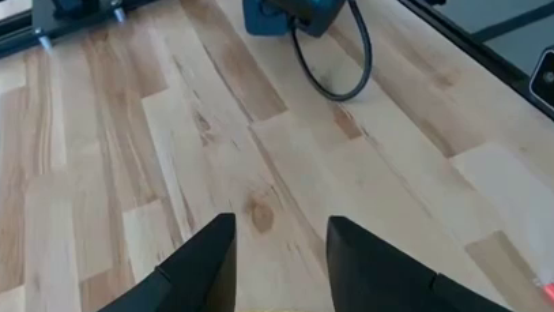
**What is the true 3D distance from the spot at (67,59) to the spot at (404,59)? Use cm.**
Estimated: 42.3 centimeters.

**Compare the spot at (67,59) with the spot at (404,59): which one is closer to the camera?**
Closer: the spot at (404,59)

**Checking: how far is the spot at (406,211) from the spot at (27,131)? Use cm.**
Roughly 40.9 centimeters in a straight line.

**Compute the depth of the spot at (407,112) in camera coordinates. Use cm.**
It's roughly 41.6 centimeters from the lens.

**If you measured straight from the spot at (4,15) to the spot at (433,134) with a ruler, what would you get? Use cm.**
~66.8 centimeters

